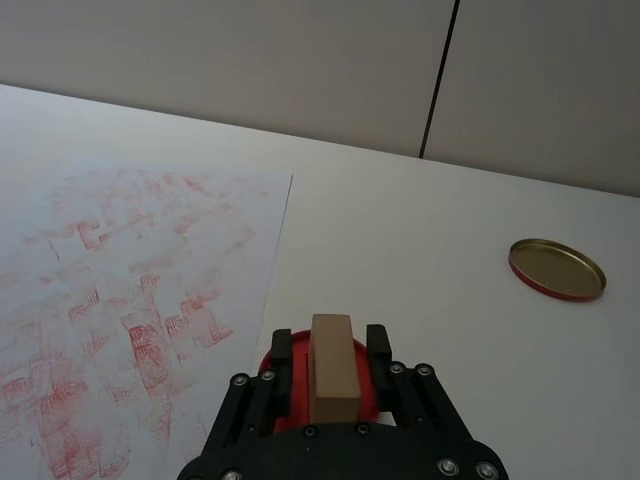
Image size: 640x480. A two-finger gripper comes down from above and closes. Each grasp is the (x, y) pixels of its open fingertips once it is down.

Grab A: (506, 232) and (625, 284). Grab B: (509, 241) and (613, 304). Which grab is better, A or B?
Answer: B

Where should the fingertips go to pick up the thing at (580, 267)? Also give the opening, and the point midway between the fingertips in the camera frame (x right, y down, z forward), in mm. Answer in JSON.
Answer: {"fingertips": [[495, 244], [618, 303]], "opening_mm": 86, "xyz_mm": [169, 23, 283]}

